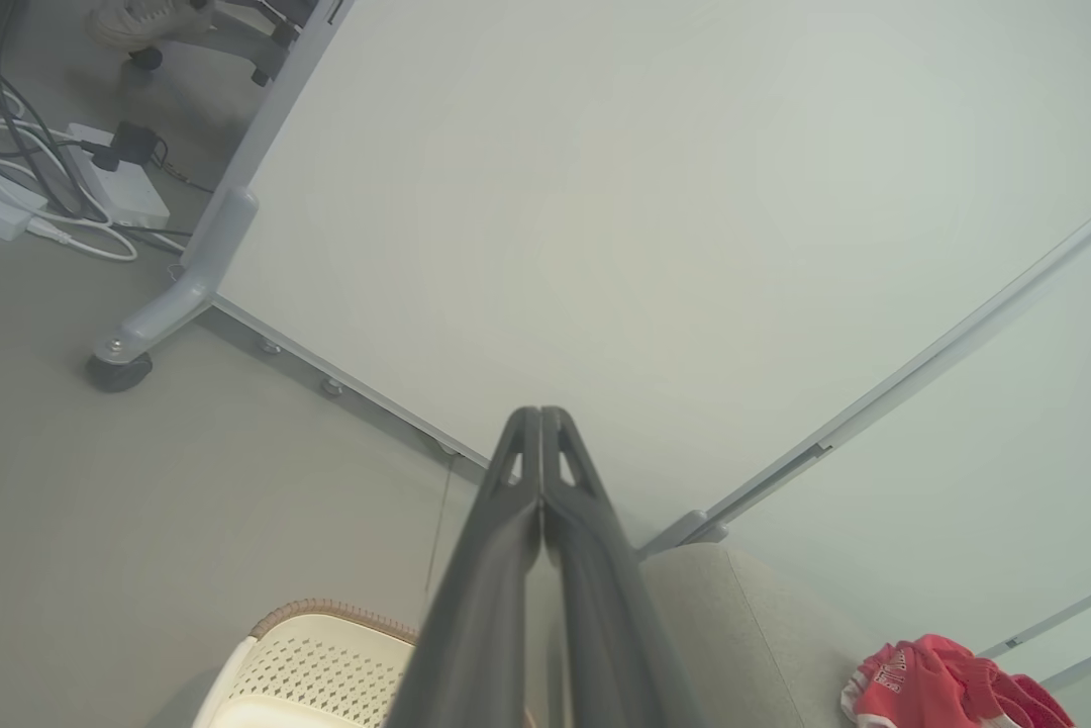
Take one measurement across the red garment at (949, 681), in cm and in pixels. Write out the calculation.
Physical span ≈ 18.4 cm
Endpoints: (850, 681), (1035, 681)
Span in pixels = 1035 - 850 = 185 px
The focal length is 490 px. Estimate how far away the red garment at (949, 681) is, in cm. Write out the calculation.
Distance from the camera = focal length · physical span / span in pixels = 490 · 18.4 / 185 = 48.7 cm
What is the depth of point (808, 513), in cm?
102.2
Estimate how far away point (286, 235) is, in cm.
66.5
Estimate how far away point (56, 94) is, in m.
0.87
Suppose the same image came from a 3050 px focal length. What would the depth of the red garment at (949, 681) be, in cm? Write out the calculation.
Distance from the camera = focal length · physical span / span in pixels = 3050 · 18.4 / 185 = 303.4 cm
